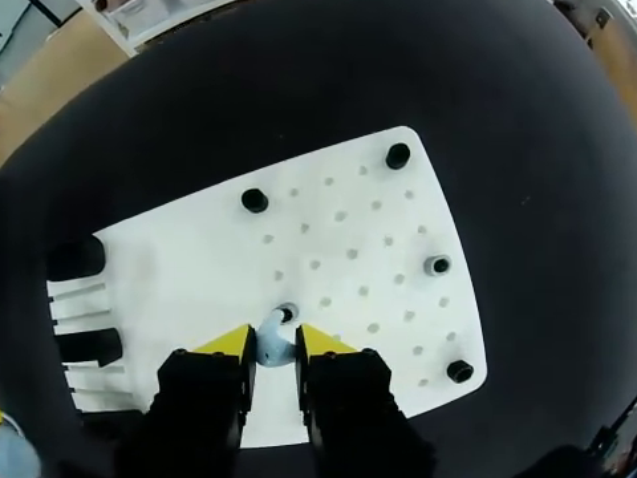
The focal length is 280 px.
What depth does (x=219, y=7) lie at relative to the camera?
40.51 inches

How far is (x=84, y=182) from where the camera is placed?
0.554ft

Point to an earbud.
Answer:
[276,341]

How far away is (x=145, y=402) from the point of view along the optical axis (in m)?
0.14

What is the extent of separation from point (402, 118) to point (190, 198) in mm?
139

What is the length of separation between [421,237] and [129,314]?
0.18 metres

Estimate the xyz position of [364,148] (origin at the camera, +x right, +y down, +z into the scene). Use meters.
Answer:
(0.026, -0.050, 0.150)

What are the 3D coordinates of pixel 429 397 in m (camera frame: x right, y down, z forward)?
(0.064, 0.088, 0.130)

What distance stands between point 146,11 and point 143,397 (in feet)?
5.09

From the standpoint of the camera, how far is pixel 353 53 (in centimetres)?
16.7

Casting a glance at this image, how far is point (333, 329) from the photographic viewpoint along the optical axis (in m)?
0.14

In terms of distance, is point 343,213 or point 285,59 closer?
point 343,213

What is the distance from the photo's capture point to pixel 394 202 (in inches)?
5.72

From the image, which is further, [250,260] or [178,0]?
[178,0]

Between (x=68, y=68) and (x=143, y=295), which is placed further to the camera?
(x=68, y=68)

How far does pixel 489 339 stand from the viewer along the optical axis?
0.447 ft

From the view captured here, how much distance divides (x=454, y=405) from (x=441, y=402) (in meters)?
0.01

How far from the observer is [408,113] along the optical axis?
15.8cm
